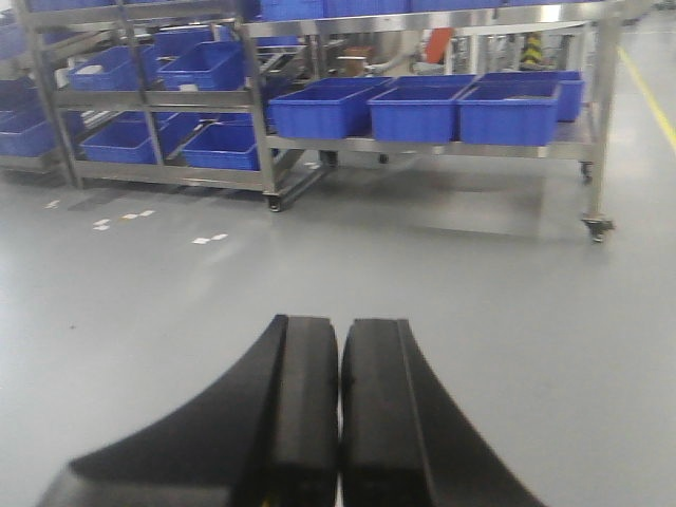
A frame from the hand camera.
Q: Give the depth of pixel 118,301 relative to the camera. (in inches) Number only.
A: 80.0
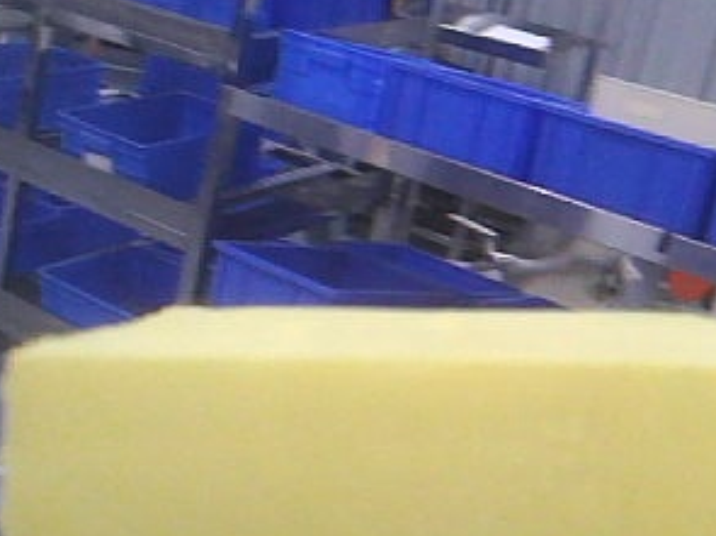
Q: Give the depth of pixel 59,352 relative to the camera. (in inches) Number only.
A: 3.2
